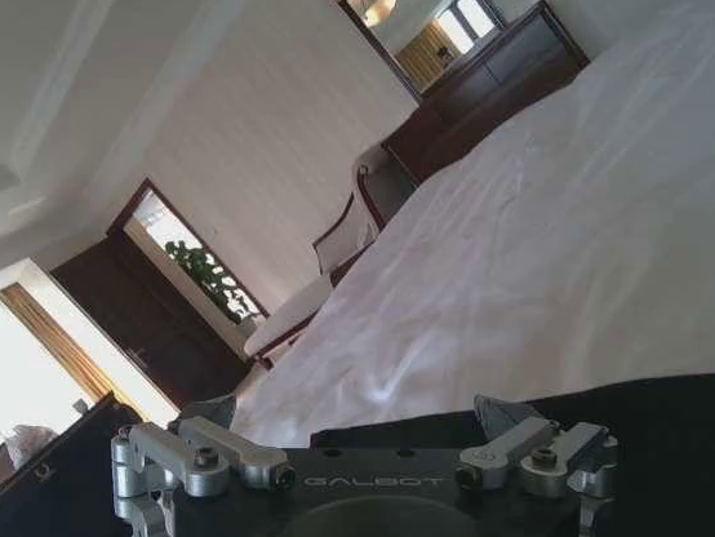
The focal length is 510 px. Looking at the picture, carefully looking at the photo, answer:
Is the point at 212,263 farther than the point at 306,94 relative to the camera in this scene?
Yes

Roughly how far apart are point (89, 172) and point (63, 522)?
121.75 inches

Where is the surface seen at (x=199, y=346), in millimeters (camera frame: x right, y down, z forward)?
(-1641, 813, 5138)

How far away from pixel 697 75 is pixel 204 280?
16.256 ft

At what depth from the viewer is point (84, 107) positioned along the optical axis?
11.704 ft

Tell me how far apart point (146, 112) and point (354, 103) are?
1829mm

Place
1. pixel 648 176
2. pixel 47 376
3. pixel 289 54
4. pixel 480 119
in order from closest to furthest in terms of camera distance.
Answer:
pixel 648 176, pixel 480 119, pixel 289 54, pixel 47 376

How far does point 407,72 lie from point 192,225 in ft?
7.965

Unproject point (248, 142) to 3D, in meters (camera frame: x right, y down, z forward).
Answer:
(-0.892, -1.025, 4.125)

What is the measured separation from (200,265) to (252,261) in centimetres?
72.7

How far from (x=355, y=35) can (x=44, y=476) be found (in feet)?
10.835

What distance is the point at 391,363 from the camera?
51.0 cm

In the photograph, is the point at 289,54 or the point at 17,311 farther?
the point at 17,311

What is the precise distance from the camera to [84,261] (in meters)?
4.720

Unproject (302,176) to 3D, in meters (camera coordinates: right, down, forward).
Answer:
(-0.444, -0.739, 4.087)

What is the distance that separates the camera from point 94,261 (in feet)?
15.721

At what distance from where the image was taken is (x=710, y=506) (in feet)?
0.643

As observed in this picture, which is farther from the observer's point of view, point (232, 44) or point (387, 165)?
point (232, 44)

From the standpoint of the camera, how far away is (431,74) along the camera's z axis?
11.216ft

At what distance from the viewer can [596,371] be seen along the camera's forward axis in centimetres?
30.1

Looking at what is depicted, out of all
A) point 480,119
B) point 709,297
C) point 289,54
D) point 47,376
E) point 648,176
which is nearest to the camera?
point 709,297

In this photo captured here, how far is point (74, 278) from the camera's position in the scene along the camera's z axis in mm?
4585

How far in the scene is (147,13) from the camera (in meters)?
3.229
